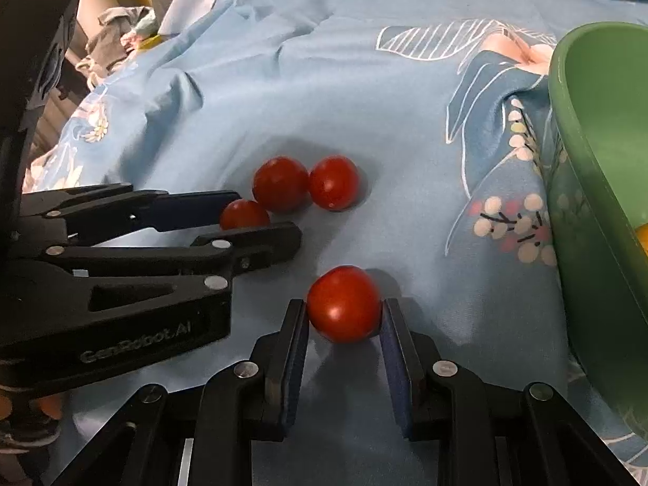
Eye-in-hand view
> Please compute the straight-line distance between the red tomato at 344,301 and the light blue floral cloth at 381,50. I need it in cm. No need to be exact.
20 cm
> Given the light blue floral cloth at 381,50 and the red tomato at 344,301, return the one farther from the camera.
the light blue floral cloth
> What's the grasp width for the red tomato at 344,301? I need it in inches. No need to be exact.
1 in
